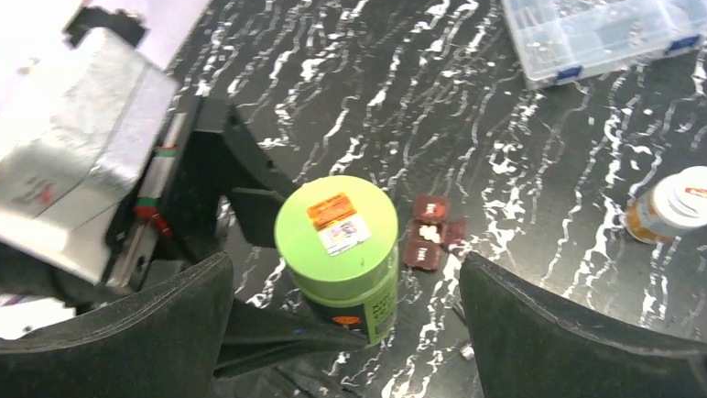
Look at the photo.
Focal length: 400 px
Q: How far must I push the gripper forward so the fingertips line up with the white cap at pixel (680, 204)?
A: approx. 13.2 cm
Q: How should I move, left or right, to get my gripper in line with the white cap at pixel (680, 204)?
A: right
